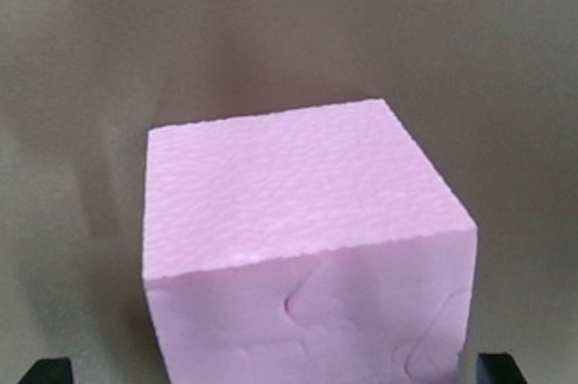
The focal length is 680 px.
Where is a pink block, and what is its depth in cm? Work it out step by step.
Location: (311, 247)
Endpoints: (155, 325), (472, 258)
Span in pixels = √((472 - 155)² + (325 - 258)²) = 324 px
Actual span ≈ 5.7 cm
Depth = focal length × actual span / span in pixels = 680 × 5.7 / 324 = 12.0 cm
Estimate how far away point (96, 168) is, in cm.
17.0
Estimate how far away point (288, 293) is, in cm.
12.0
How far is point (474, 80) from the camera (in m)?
0.177
